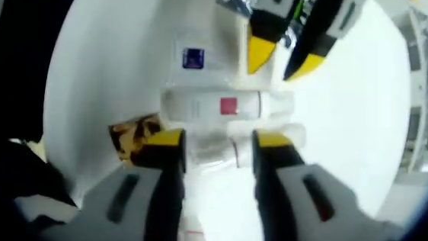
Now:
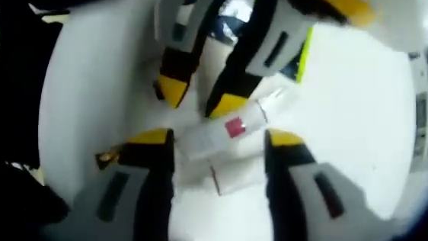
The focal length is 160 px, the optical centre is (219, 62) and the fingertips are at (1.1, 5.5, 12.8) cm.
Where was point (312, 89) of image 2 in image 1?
[314, 87]
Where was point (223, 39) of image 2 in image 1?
[245, 12]
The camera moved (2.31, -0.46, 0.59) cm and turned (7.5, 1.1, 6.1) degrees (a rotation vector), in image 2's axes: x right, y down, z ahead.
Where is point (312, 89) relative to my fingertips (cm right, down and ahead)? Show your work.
In image 1: (314, 87)
Lens distortion: too large to triangulate
Depth by eye ~ 18.1 cm
Right of the camera ~ 12.2 cm
Down from the camera ~ 3.6 cm
From the fingertips = (right, down, depth) - fingertips = (12.2, 3.6, 18.1) - (1.1, 5.5, 12.8) = (11.1, -1.9, 5.3) cm
Is that point where the fingertips would close? no
